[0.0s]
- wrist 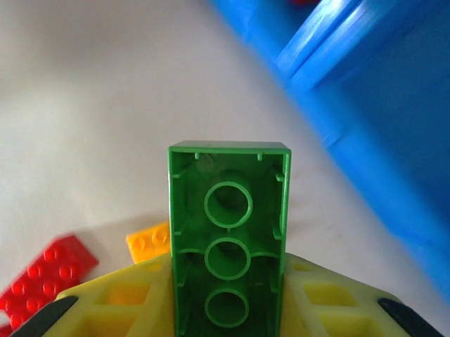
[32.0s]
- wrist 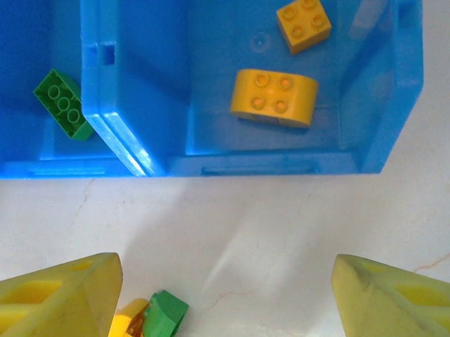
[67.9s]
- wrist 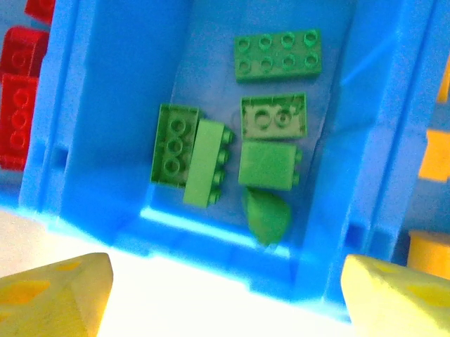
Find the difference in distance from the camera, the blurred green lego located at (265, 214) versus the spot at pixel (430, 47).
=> Roughly 8.6 centimetres.
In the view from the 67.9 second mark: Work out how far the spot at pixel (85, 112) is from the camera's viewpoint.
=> Roughly 13.7 centimetres.
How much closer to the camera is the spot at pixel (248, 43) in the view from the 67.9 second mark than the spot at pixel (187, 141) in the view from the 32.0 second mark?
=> 3.9 centimetres.
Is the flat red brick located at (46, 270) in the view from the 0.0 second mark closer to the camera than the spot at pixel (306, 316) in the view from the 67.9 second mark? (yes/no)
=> Yes.
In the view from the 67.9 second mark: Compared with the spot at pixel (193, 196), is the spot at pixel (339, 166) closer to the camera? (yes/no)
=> Yes.
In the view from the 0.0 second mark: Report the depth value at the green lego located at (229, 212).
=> Roughly 8.5 centimetres.
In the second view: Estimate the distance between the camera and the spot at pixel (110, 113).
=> Roughly 14.5 centimetres.
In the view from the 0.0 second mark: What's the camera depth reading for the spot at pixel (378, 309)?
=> Roughly 5.9 centimetres.
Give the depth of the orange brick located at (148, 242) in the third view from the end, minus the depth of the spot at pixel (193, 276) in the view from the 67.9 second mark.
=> -6.0 centimetres.
